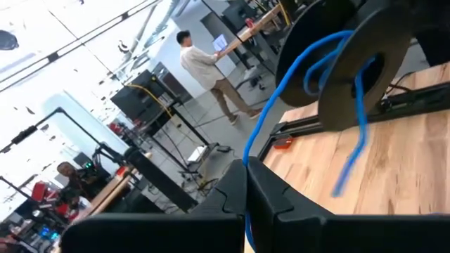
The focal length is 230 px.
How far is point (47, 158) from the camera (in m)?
2.83
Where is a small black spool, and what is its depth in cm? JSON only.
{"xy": [380, 22], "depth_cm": 9.7}
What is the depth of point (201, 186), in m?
2.85
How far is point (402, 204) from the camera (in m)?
0.39
